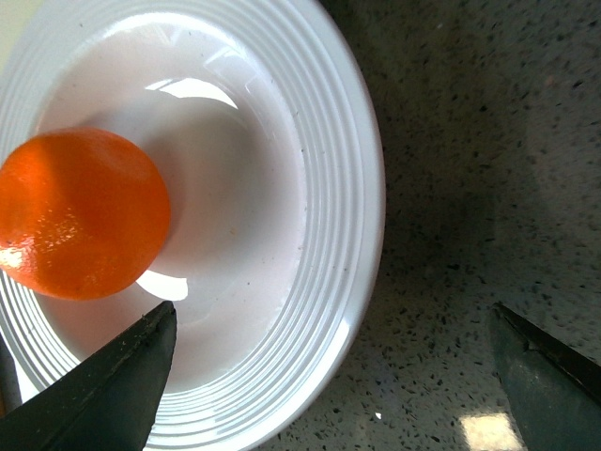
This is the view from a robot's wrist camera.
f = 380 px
Input: Is the point at (67, 119) more in the foreground than the point at (118, 150)?
Output: Nope.
Input: What's the additional depth of the point at (95, 43) compared with the point at (54, 199), in millimetres? Digits only.
Output: 40
Input: Give me the depth of the point at (266, 29). Answer in millimetres. Digits only.
Output: 131
Input: I need to know if the point at (452, 71) is closer than 300 millimeters to the camera.
Output: Yep.
